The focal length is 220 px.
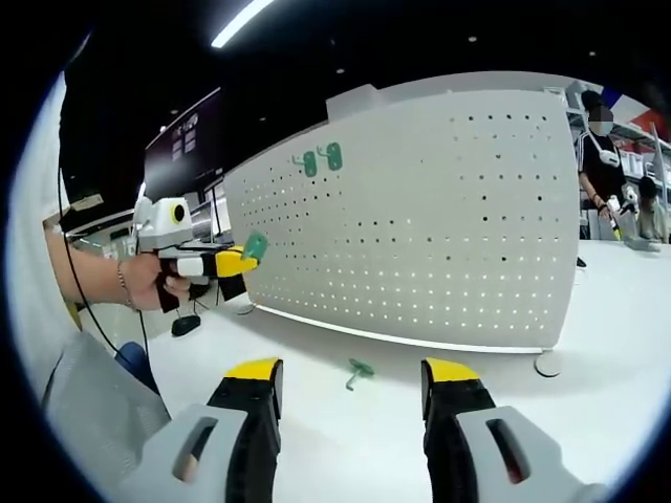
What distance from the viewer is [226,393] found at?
0.200 ft

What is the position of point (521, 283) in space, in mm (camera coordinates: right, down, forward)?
(232, 35, 228)

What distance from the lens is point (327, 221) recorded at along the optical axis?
1.197 ft

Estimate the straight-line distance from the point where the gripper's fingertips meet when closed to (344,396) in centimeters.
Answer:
18.7

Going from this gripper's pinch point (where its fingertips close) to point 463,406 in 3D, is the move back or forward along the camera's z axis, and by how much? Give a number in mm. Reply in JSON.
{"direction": "back", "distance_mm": 73}

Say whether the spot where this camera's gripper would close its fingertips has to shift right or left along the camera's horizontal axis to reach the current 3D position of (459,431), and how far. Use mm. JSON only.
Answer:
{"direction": "right", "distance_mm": 20}

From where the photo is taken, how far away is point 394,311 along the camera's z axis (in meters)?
0.35

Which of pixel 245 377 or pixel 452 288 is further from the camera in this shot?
pixel 452 288

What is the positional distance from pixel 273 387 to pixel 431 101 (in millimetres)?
326

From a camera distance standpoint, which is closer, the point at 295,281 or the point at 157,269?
the point at 157,269

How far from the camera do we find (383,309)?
0.36m

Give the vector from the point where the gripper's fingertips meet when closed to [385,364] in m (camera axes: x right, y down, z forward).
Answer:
(0.047, 0.109, 0.183)

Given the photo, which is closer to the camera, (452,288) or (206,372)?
(452,288)

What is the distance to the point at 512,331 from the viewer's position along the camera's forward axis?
24.8 cm

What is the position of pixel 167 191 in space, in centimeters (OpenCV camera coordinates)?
(-77.6, -28.5, 68.7)

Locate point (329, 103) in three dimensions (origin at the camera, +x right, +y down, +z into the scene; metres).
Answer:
(-0.260, -2.229, 2.637)

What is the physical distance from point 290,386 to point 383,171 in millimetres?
341

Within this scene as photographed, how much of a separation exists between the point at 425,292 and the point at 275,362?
259 mm

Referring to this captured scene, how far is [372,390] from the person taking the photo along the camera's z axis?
0.859 feet

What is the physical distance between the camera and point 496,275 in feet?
0.81

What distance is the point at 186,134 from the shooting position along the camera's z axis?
59.7 cm

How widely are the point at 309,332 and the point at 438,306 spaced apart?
0.859ft

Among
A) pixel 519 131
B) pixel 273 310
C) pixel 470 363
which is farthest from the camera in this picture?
pixel 273 310

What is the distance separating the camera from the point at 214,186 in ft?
18.00

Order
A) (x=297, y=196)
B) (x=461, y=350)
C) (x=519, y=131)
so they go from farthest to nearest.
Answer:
1. (x=297, y=196)
2. (x=461, y=350)
3. (x=519, y=131)

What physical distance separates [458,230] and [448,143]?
0.372ft

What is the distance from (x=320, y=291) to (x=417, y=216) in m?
0.24
